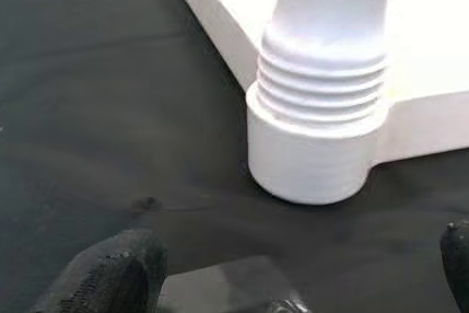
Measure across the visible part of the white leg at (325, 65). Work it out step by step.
True size ~ 4.4 cm
Edge pixels: (259, 61), (383, 70)
Size in pixels = sqrt((383 - 259)**2 + (70 - 61)**2) = 124 px
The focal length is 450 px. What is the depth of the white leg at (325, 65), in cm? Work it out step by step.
Distance from the camera = focal length * true size / size in pixels = 450 * 4.4 / 124 = 16.0 cm
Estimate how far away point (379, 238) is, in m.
0.172
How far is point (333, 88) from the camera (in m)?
0.151
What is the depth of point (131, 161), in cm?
19.9
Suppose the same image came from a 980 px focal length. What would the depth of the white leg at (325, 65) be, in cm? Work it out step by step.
Distance from the camera = focal length * true size / size in pixels = 980 * 4.4 / 124 = 34.8 cm
